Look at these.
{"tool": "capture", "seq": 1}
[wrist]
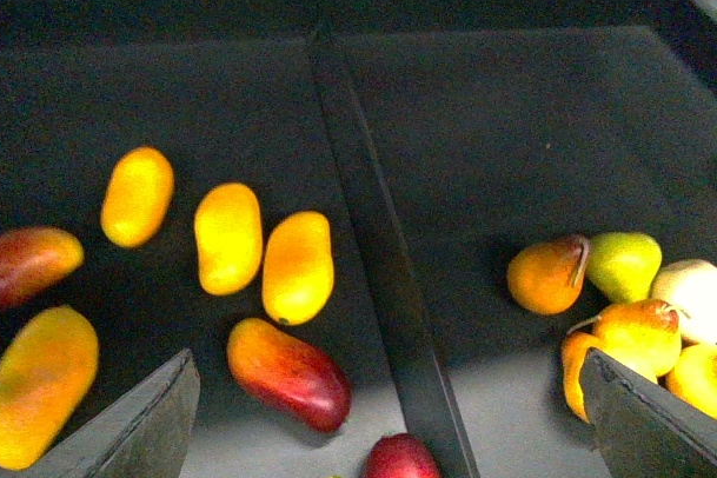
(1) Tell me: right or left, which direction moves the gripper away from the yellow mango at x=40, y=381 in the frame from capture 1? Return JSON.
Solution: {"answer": "right"}
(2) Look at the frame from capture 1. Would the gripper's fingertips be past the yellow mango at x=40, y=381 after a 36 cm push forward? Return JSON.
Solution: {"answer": true}
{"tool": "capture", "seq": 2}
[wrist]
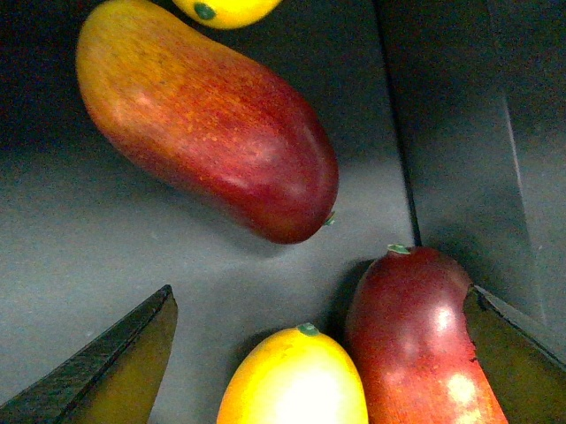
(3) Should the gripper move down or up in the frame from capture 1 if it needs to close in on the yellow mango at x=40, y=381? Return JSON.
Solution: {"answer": "down"}
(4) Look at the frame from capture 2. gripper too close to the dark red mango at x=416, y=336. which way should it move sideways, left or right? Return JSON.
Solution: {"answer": "left"}
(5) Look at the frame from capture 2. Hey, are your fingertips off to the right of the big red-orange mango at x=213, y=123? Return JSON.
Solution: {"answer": true}
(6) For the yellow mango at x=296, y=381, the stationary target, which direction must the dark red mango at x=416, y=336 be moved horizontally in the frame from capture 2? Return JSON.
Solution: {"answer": "left"}
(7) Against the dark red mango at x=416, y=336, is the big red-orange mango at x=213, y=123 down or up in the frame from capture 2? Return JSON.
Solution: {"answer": "up"}
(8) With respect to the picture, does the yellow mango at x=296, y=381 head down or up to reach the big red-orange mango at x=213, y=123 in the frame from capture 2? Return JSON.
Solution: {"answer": "up"}
